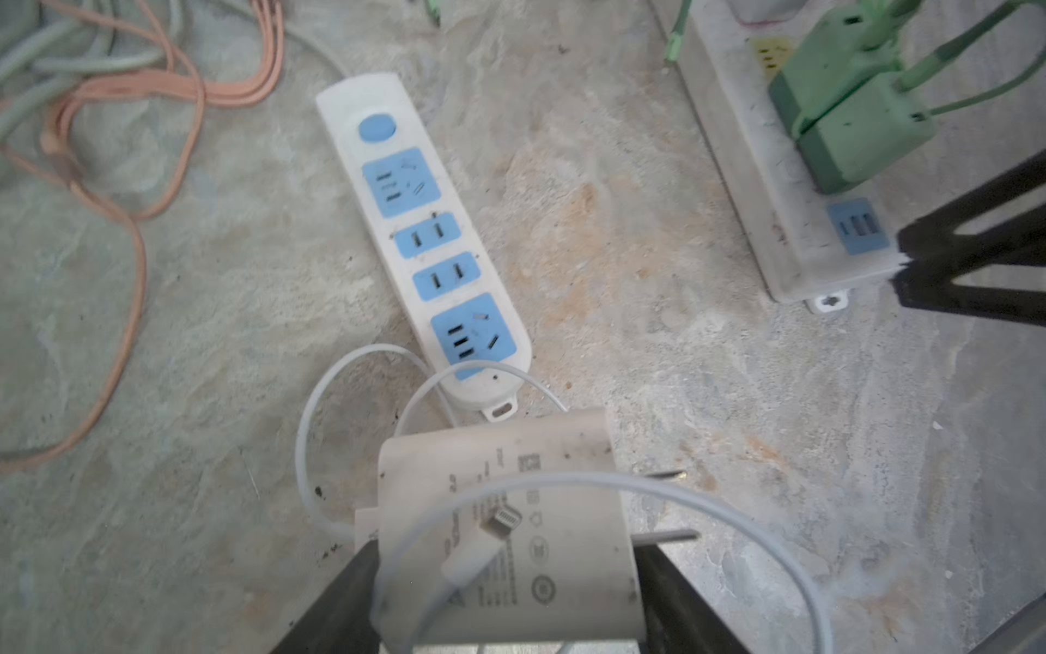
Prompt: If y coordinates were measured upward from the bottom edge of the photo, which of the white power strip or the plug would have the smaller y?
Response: the plug

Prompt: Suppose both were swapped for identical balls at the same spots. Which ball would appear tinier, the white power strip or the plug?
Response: the white power strip

